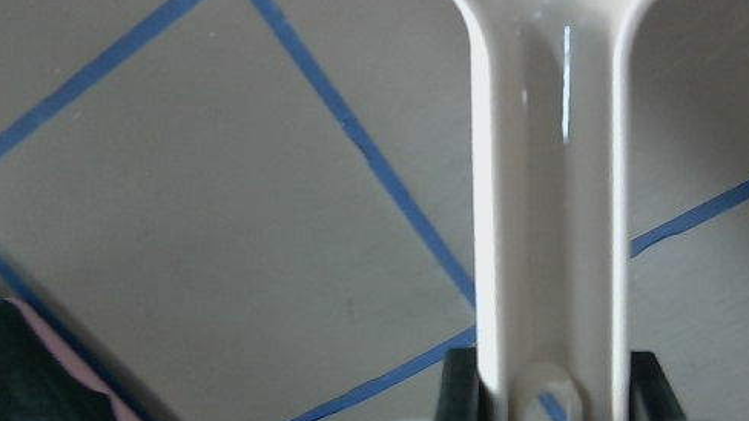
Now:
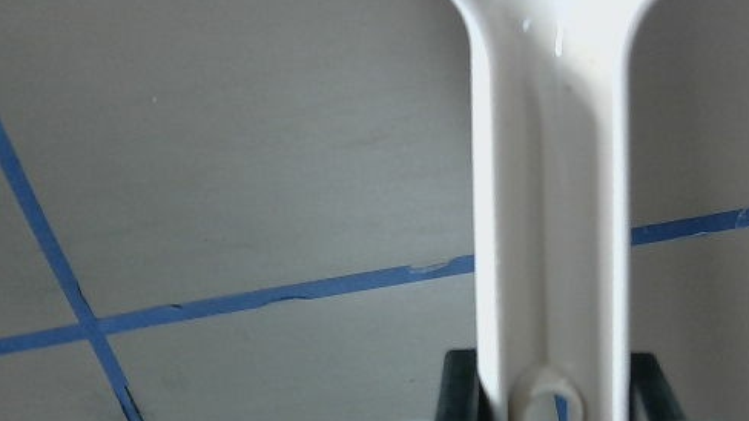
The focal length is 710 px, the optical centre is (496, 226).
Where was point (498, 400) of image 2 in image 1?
moved
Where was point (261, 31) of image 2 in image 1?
out of view
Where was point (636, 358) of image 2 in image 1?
on the gripper
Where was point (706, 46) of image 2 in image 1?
out of view
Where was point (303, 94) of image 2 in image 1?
hidden
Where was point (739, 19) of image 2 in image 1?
out of view
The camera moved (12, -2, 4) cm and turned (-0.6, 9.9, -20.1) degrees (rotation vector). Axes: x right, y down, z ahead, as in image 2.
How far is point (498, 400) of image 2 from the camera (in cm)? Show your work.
In image 1: it moved, so can't triangulate
Estimated depth ≈ 14.0 cm
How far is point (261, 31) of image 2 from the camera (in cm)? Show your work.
In image 1: out of view, so can't triangulate
Estimated depth ≈ 30.2 cm
